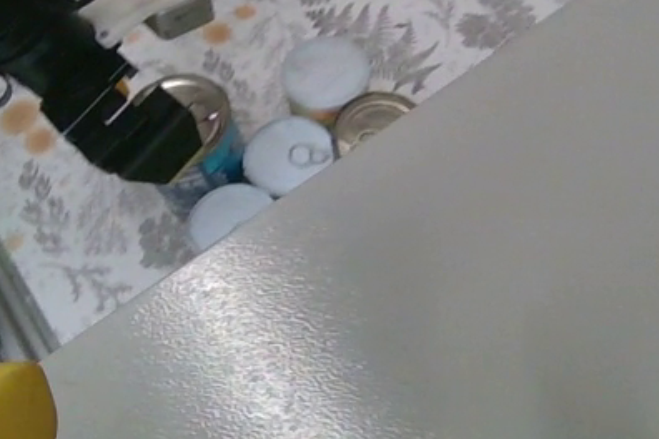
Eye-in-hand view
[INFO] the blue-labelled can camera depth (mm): 505
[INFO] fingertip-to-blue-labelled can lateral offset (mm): left: 115
